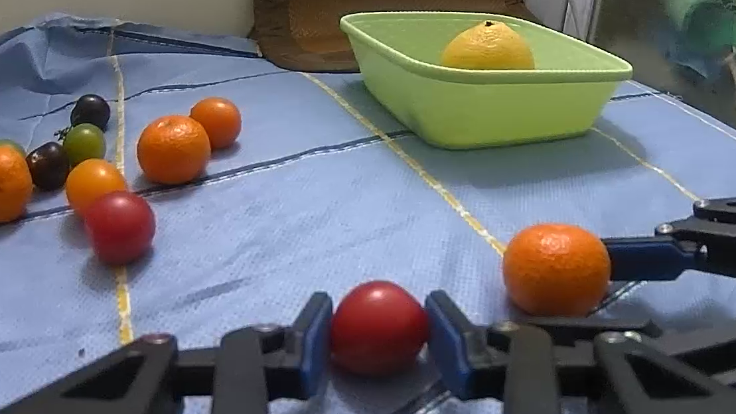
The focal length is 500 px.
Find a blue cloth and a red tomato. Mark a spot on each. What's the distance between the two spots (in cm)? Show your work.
Blue cloth: at (274, 232), depth ≈ 21.5 cm
Red tomato: at (378, 336), depth ≈ 13.7 cm
Difference in the image plane ≈ 5.2 cm
Depth difference = 21.5 - 13.7 = 7.8 cm
Straight-line distance = √(difference in the image plane² + depth difference²) = √(5.2² + 7.8²) = 9.4 cm
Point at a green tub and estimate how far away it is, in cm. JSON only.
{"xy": [480, 96], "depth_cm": 26.6}
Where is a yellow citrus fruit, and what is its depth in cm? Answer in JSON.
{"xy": [488, 48], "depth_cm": 31.9}
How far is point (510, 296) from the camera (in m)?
0.18
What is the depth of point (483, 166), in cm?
28.3
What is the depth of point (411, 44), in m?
0.41
